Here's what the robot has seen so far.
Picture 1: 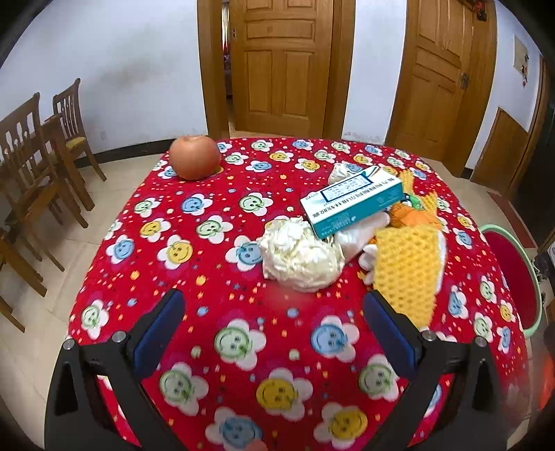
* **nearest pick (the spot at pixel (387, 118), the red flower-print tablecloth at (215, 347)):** The red flower-print tablecloth at (215, 347)
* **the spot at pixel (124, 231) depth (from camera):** 8.3 inches
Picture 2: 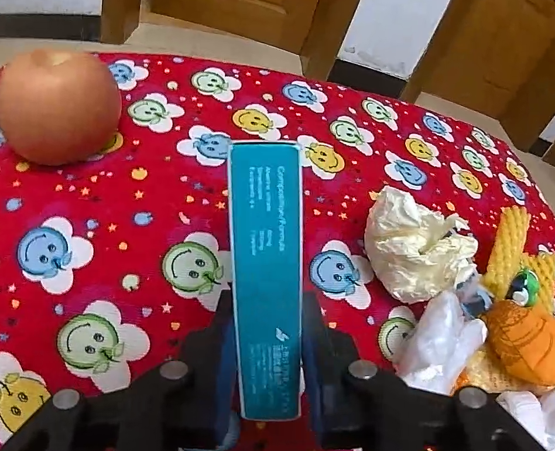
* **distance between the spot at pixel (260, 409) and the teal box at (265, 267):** 1.9 inches
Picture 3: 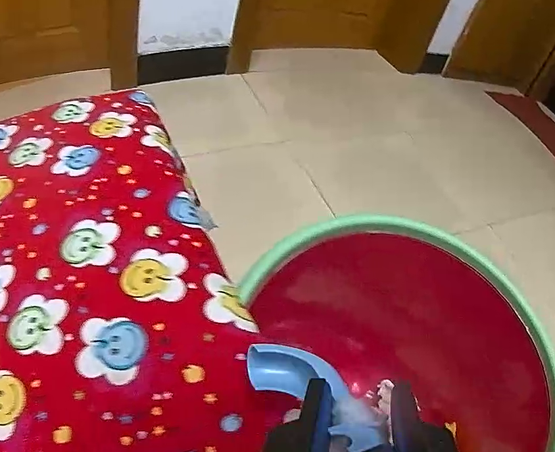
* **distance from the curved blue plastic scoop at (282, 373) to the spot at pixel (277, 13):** 70.1 inches
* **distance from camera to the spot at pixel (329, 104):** 58.6 inches
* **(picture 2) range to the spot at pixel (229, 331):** 3.8 inches
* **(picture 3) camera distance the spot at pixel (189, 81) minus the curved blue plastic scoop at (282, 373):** 51.7 inches
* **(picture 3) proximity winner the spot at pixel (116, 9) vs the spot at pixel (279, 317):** The spot at pixel (279, 317)
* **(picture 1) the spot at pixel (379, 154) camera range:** 14.1 inches
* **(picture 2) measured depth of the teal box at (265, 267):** 3.7 inches
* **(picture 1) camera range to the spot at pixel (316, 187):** 10.7 inches
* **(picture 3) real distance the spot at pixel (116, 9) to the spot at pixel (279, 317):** 51.2 inches
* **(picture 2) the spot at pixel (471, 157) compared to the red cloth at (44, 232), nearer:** The red cloth at (44, 232)
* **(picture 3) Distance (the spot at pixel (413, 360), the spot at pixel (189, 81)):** 54.0 inches
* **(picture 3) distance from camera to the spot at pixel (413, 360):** 15.2 inches
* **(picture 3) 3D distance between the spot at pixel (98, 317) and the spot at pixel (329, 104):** 55.8 inches
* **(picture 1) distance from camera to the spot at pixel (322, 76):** 48.1 inches
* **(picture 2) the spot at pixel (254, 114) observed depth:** 9.8 inches
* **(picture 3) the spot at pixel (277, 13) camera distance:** 63.9 inches
